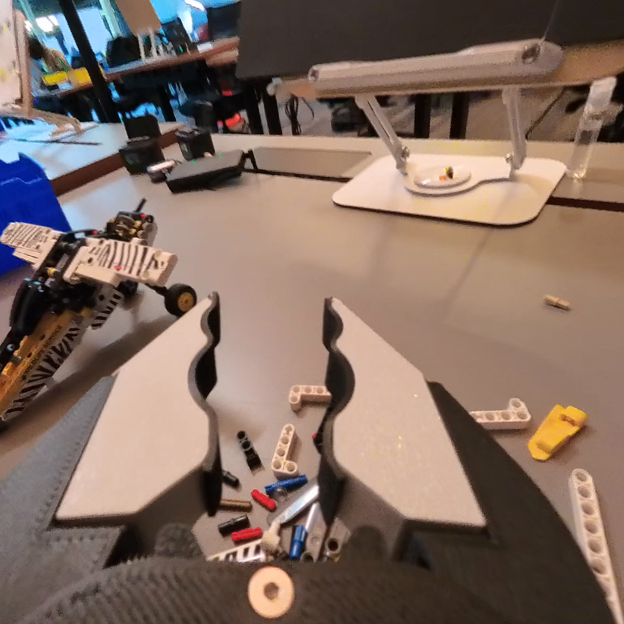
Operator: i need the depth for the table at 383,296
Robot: approximately 33cm
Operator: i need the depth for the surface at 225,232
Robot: approximately 48cm
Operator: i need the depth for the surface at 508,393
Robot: approximately 24cm
